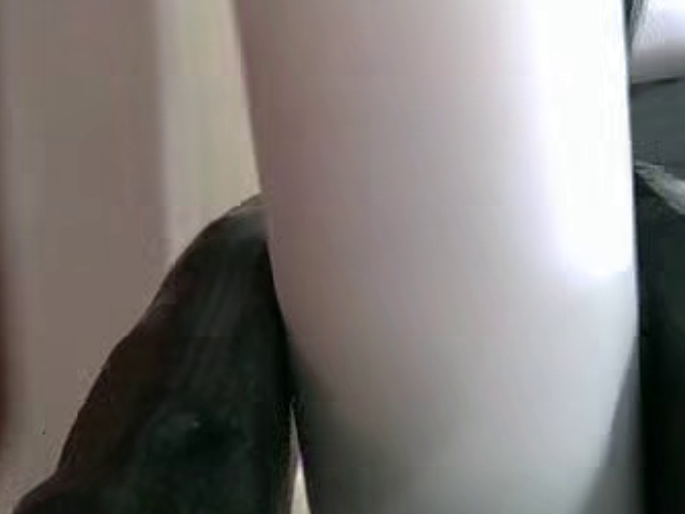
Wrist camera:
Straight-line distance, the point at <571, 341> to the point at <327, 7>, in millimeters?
32 mm
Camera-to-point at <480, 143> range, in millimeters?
60 mm
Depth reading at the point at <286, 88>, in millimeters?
64 mm
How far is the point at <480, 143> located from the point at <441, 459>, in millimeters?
26 mm
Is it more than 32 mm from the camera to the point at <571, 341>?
yes
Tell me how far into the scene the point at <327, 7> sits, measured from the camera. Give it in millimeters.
59 mm
